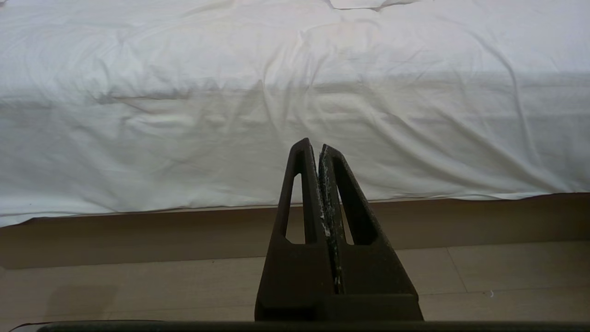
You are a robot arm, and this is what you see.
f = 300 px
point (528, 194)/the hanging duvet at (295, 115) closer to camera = hanging duvet at (295, 115)
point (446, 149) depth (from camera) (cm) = 48.1
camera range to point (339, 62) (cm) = 42.5
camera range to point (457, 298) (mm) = 743
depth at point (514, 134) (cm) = 46.8
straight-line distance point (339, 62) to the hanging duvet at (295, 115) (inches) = 3.9
